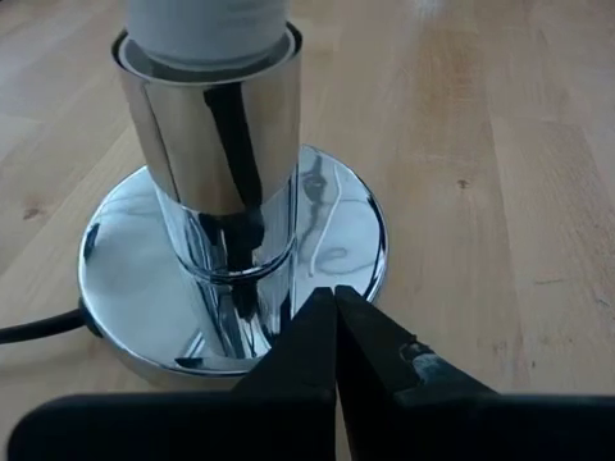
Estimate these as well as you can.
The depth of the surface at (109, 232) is 14.3 centimeters.
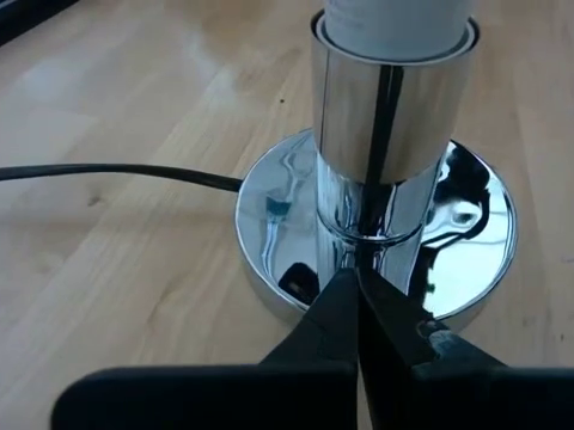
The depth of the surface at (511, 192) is 16.2 centimeters.
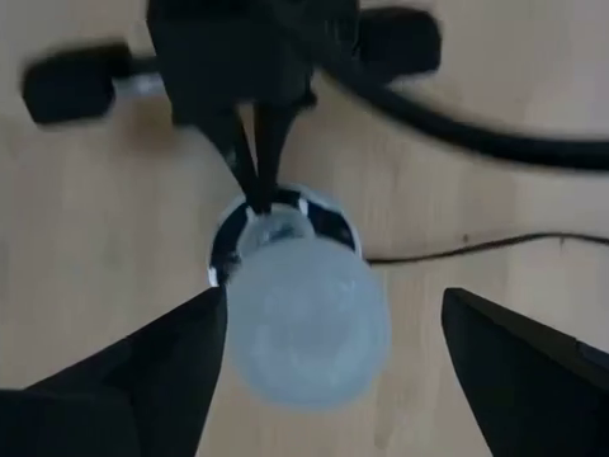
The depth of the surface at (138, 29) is 25.5 centimeters.
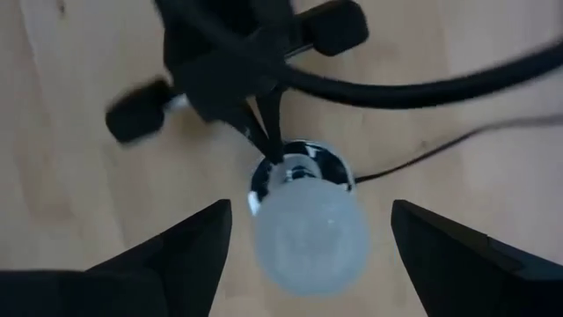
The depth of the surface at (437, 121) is 27.8 centimeters.
